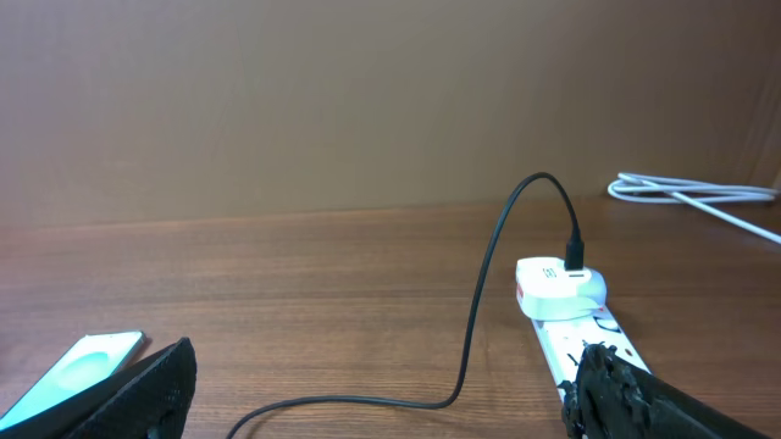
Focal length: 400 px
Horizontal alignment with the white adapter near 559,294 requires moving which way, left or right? right
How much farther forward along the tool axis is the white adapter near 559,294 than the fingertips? around 19.6 cm
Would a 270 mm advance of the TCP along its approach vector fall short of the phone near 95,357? no
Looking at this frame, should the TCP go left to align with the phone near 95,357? yes
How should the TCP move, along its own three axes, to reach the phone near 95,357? 26.5 cm to the left, then 19.1 cm down, then 19.6 cm forward
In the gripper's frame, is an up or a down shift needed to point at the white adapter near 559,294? down
